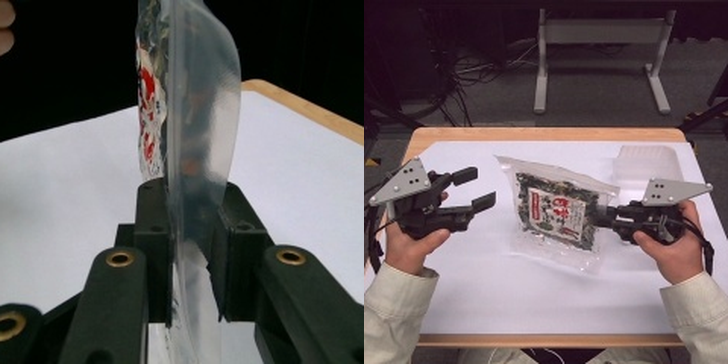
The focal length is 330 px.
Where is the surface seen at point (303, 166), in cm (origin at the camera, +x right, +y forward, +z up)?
(15.4, 42.9, 2.0)

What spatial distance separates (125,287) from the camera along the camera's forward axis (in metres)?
0.06

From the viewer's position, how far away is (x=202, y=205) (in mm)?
85

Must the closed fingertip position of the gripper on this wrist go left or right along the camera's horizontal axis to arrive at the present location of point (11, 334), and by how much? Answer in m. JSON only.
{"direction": "left", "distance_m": 0.029}

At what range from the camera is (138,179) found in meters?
0.41

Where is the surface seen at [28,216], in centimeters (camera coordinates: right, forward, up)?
(-17.5, 36.3, -3.9)

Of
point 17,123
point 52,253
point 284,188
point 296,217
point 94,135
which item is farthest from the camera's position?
point 17,123

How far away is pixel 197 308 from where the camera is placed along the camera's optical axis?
91mm

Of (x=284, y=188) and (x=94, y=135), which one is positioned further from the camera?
(x=94, y=135)

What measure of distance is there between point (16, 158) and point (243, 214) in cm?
44.7

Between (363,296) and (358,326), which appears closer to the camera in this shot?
(358,326)

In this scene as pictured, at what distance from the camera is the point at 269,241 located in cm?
7.9

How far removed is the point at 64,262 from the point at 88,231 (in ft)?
0.15

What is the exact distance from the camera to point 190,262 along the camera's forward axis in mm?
88

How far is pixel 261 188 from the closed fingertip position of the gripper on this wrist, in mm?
298

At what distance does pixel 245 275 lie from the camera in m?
0.08

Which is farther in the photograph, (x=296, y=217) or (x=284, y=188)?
(x=284, y=188)

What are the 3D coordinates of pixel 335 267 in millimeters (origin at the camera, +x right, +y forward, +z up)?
(139, 309, -78)

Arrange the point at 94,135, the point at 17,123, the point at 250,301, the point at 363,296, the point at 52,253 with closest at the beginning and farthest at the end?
the point at 250,301 → the point at 363,296 → the point at 52,253 → the point at 94,135 → the point at 17,123

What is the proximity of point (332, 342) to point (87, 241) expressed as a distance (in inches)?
12.20

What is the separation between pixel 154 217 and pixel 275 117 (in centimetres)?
48.4

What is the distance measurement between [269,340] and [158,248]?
31mm

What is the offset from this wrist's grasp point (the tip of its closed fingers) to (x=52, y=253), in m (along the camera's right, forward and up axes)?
(-0.131, 0.209, -0.066)

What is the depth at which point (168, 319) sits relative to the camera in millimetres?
81

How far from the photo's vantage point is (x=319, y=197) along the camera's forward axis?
38.2 cm

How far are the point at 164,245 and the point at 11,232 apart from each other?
1.066 feet

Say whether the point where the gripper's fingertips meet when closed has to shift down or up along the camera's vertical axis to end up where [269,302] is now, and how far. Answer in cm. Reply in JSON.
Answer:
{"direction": "down", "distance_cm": 2.0}
